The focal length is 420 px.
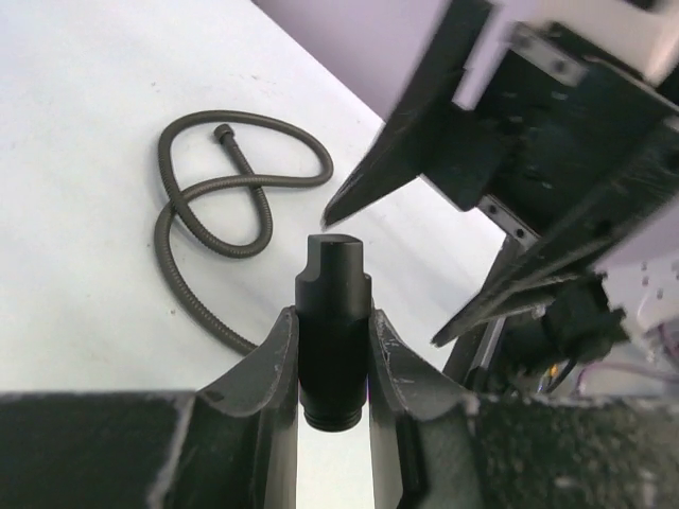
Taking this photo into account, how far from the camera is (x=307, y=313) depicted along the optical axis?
0.132 m

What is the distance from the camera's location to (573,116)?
0.185 metres

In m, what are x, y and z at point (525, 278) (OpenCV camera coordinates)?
(0.081, 0.009, 0.184)

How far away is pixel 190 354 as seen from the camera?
0.352 metres

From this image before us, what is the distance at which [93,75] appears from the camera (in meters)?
0.469

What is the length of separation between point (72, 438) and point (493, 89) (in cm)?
22.9

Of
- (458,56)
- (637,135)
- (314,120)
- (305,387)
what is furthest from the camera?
(314,120)

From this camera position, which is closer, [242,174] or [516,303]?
[516,303]

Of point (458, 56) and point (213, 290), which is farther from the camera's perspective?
point (213, 290)

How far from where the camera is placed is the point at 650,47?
0.579 feet

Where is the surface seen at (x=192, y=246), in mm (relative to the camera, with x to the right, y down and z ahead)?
(-149, -11, 410)

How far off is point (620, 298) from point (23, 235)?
568 millimetres

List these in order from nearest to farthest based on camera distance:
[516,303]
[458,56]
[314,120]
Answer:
1. [458,56]
2. [516,303]
3. [314,120]

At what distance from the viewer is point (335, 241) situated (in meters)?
0.132

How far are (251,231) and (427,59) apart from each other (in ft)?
0.986

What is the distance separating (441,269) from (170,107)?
1.351 ft

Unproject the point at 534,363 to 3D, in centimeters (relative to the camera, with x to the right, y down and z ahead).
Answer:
(24.3, 13.4, 52.3)

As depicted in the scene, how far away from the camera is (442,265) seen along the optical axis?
592 millimetres

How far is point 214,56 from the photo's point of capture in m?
0.602

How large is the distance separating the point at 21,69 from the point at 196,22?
28.4 centimetres

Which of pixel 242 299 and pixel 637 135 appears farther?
pixel 242 299

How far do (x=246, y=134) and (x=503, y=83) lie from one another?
40.0 cm

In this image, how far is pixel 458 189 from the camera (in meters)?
0.242
